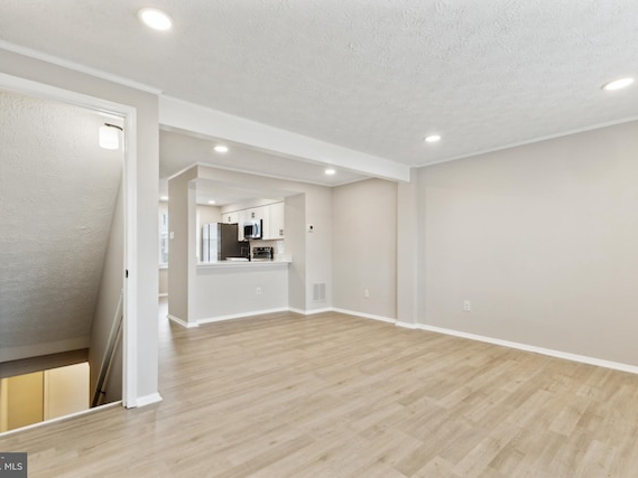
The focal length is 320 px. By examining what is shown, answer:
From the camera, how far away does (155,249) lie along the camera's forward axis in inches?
95.6

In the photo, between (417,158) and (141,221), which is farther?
(417,158)

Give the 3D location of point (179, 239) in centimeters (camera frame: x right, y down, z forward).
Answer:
(-216, 0, 493)

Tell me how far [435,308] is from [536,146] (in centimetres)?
237

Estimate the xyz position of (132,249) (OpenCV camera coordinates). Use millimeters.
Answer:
(-1368, 74, 2325)

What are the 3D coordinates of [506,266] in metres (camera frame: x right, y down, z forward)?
(2.25, 0.34, 3.99)

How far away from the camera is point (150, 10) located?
5.26 ft

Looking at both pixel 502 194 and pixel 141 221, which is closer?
pixel 141 221

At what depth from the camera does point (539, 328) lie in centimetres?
373

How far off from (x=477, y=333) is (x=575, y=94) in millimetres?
2843

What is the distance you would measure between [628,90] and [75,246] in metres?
5.39

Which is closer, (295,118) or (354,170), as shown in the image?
(295,118)

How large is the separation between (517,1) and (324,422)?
8.67ft

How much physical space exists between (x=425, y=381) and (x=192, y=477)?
204 cm

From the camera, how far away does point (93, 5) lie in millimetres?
1567

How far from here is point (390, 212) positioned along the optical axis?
5.28m

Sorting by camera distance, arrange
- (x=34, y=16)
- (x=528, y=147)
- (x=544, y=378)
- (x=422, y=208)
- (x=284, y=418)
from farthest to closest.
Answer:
1. (x=422, y=208)
2. (x=528, y=147)
3. (x=544, y=378)
4. (x=284, y=418)
5. (x=34, y=16)

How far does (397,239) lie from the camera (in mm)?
5081

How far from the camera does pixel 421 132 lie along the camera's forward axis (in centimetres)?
343

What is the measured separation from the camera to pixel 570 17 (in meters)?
1.73

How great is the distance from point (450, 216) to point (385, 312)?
1.87m

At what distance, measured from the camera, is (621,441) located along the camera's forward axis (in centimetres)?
206

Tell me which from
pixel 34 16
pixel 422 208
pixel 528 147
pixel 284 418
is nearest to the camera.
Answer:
pixel 34 16
